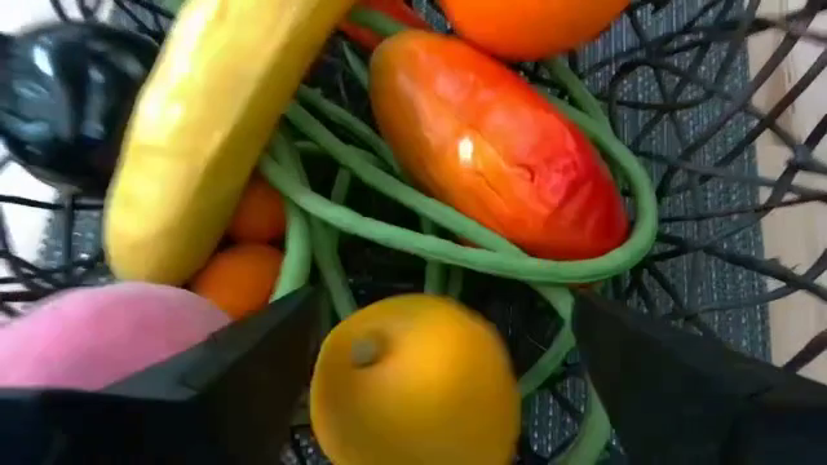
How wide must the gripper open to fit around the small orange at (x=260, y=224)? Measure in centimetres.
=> 1.5 cm
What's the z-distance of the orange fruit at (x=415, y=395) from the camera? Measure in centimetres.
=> 10.4 cm
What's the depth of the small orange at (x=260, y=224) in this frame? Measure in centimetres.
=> 13.8 cm
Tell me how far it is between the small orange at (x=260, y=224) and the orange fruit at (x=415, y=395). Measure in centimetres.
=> 7.5 cm
